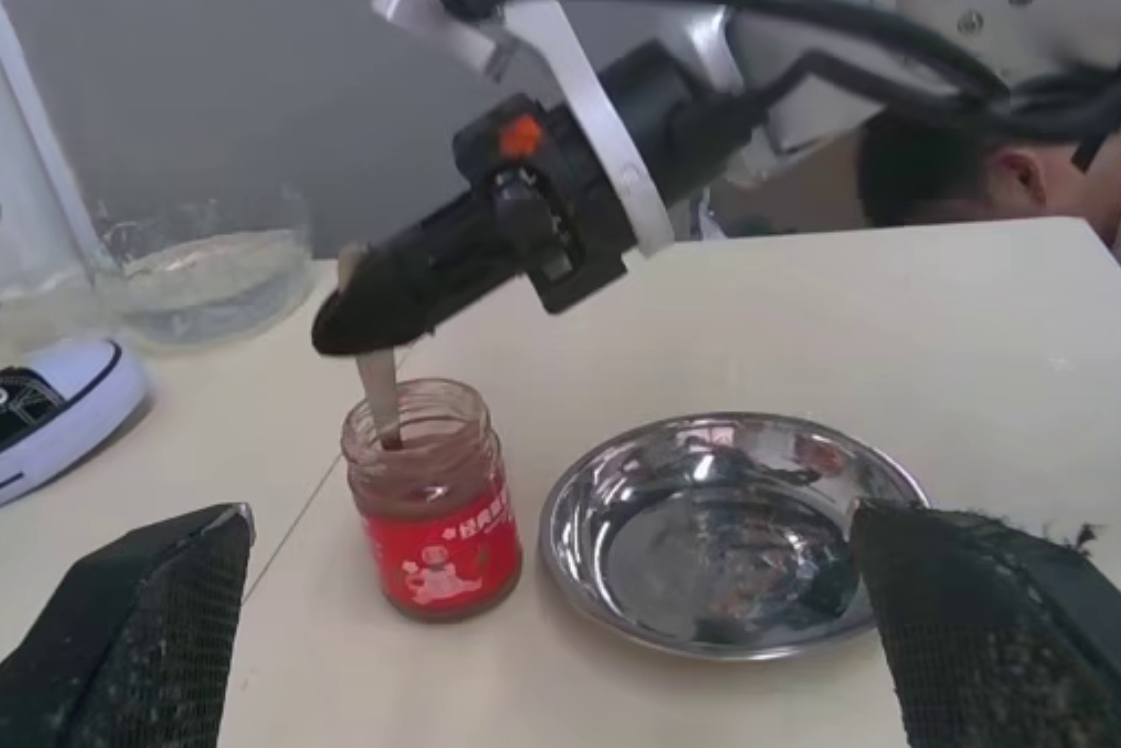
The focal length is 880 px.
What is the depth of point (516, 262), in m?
0.268
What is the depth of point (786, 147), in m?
0.252
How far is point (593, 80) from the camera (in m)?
0.235
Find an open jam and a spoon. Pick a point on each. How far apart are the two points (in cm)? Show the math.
Open jam: at (430, 496), depth ≈ 30.3 cm
Spoon: at (381, 390), depth ≈ 31.5 cm
Offset across the image ≈ 4.2 cm
Depth offset = 31.5 - 30.3 = 1.2 cm
Total distance = √(offset across the image² + depth offset²) = √(4.2² + 1.2²) = 4.4 cm
